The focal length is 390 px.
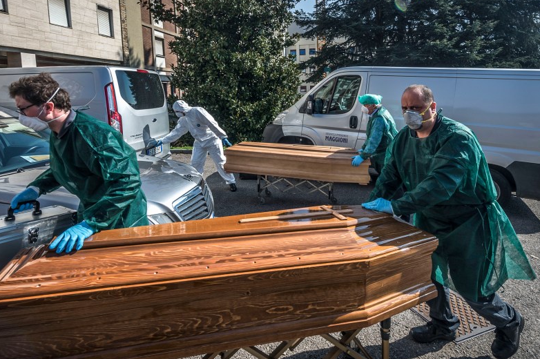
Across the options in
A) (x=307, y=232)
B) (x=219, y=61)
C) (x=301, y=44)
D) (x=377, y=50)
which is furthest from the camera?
(x=301, y=44)

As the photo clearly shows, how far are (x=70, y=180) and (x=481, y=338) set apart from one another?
3196mm

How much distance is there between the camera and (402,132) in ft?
9.43

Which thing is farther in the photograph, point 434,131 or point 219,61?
point 219,61

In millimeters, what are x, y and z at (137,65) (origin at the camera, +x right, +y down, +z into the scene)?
(-7342, -6314, 21480)

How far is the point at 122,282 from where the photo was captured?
164 cm

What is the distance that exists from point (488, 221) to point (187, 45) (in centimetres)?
1153

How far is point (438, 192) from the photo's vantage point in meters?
2.29

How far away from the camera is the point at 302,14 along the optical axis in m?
15.1

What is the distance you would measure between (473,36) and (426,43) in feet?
5.61

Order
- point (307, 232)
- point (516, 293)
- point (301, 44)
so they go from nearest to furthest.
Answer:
point (307, 232) → point (516, 293) → point (301, 44)

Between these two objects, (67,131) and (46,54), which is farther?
(46,54)

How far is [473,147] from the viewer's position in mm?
2412

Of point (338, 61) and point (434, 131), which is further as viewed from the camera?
point (338, 61)

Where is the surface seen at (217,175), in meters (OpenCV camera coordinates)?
(-1.18, -0.10, 8.67)

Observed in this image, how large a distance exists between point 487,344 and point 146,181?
314 cm

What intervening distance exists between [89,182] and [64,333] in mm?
999

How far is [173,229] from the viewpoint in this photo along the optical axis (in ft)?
7.41

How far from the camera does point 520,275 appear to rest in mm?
2651

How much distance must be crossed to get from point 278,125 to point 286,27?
694 cm

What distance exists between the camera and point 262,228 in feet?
7.33

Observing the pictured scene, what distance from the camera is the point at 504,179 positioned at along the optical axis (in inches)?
235

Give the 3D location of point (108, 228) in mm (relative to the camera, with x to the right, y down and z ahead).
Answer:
(-980, 294, 2370)
